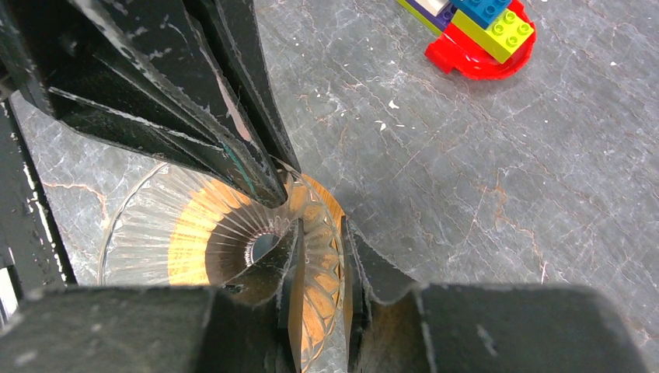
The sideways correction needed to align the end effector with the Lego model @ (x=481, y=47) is 14.6 cm right.
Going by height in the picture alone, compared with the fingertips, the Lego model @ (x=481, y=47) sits higher.
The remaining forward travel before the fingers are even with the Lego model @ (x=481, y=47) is 22.0 cm.
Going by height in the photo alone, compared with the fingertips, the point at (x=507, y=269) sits lower.
